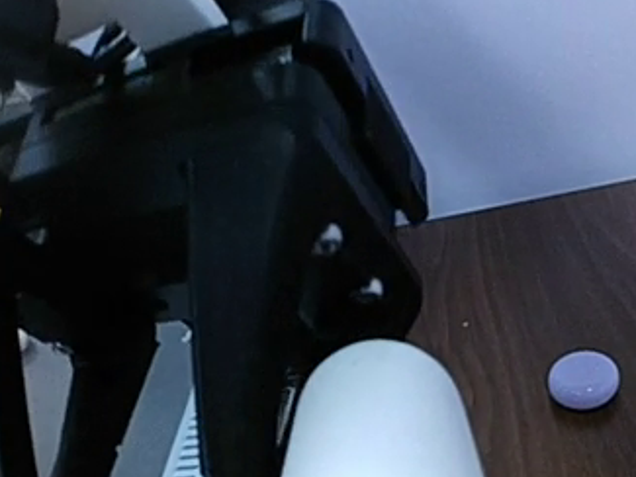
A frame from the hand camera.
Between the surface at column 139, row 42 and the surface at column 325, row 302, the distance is 64 millimeters.
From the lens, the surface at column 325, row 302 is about 131 millimeters away.
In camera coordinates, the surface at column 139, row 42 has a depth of 125 millimeters.
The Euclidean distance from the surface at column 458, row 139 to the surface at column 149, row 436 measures 458 millimeters.
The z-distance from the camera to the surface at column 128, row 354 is 162 millimeters.
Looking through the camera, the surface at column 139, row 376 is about 164 millimeters away.
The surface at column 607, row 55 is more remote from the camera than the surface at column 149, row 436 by 166 millimeters.
